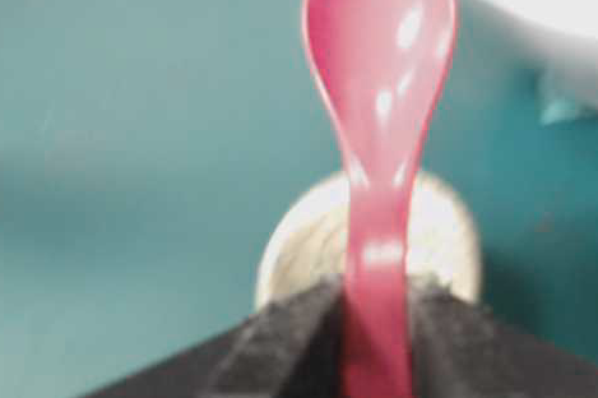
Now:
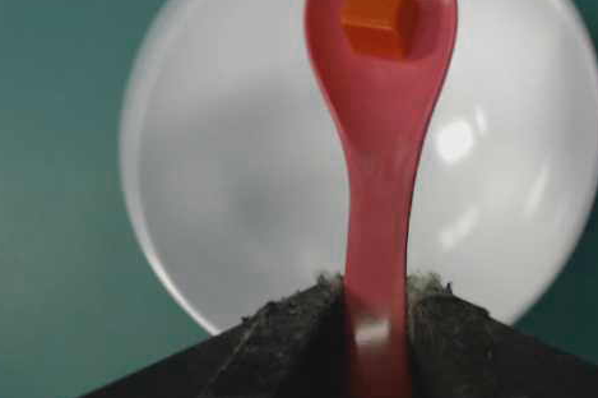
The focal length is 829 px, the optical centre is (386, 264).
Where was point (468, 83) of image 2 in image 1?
out of view
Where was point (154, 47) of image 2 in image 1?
out of view
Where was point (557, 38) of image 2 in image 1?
out of view
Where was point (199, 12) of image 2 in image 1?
out of view
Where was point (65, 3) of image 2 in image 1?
out of view
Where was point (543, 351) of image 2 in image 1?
on the gripper
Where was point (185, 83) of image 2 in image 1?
out of view
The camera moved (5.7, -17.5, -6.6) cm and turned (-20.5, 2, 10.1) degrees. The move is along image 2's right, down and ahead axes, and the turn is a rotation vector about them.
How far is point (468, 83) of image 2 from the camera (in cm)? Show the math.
Same point in image 1: out of view, so can't triangulate
Depth by eye ≈ 30.9 cm
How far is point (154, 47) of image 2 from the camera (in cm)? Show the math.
Same point in image 1: out of view, so can't triangulate
Depth by eye ≈ 28.2 cm
